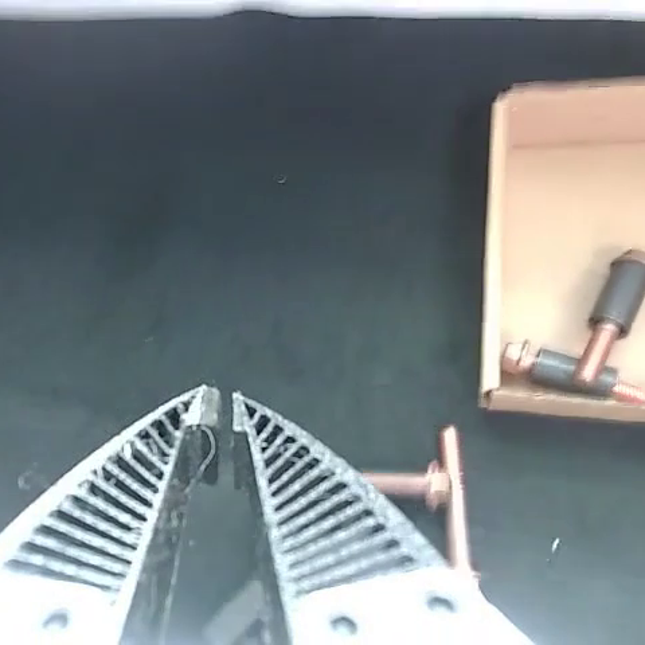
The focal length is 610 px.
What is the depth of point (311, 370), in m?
0.339
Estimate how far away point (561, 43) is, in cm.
34.4
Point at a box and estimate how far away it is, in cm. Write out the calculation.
Location: (489, 257)
Endpoints: (577, 82), (577, 415)
Span in the image = 415 − 82 = 333 px
True span ≈ 15.7 cm
Depth = focal length × true span / span in the image = 610 × 15.7 / 333 = 28.8 cm
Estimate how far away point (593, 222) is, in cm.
30.6
